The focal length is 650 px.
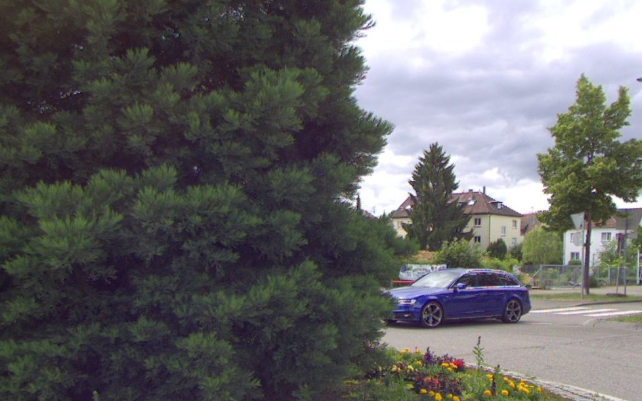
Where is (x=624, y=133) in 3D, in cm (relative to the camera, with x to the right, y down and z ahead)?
(1345, -280, 3042)

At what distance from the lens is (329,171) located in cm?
538

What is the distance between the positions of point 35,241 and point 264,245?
1.78 m

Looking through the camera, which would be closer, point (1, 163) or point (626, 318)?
point (1, 163)

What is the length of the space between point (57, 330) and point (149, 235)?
0.90m

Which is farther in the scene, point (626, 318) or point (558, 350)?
point (626, 318)

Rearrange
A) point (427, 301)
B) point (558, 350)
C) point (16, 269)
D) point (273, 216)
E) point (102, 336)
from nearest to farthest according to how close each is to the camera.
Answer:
point (16, 269) → point (102, 336) → point (273, 216) → point (558, 350) → point (427, 301)

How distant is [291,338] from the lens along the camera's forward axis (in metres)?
4.84

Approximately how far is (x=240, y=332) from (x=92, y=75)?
2105 millimetres

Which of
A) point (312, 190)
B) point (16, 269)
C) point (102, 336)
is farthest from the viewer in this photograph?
point (312, 190)

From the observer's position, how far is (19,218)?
445 cm

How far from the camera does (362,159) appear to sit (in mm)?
7213

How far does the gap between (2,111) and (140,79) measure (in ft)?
3.44

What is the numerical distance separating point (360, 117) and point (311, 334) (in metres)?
2.24

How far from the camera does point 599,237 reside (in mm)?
82043

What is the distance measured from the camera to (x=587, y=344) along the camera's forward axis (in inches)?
472

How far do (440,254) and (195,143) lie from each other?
27821mm

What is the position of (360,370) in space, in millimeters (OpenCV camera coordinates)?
(431, 1779, 6990)

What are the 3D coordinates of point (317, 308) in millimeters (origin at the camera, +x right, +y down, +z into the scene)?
(-29, 791, 4927)

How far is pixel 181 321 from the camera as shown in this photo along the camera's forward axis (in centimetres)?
457

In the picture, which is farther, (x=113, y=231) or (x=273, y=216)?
(x=273, y=216)

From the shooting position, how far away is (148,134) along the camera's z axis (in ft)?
16.4

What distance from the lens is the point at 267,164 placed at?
17.8 feet
